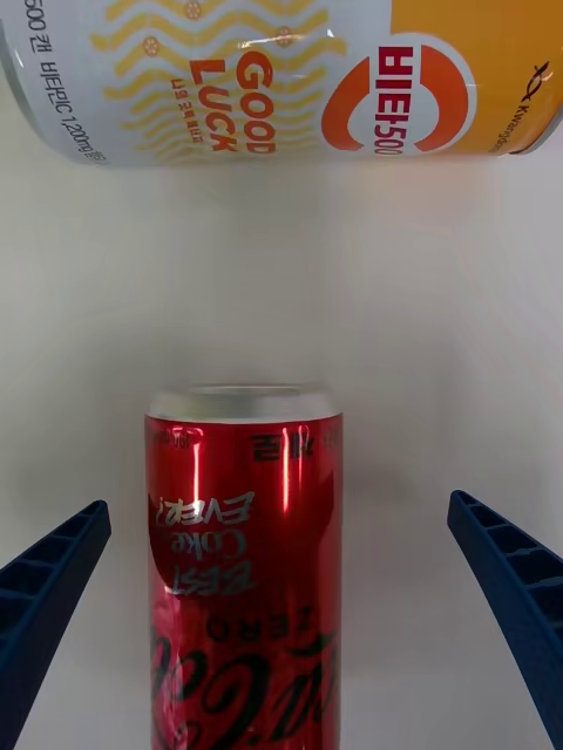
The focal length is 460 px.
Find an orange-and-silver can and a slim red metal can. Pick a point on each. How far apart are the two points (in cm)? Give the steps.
Orange-and-silver can: at (282, 75), depth ≈ 10.2 cm
Slim red metal can: at (244, 563), depth ≈ 10.1 cm
Difference in the image plane ≈ 10.9 cm
Depth difference = 10.2 - 10.1 = 0.1 cm
Total distance = √(difference in the image plane² + depth difference²) = √(10.9² + 0.1²) = 10.9 cm
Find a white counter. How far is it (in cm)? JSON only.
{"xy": [386, 305], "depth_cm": 15.0}
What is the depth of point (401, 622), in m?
0.155
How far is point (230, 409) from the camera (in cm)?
10.1
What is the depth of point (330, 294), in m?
0.150
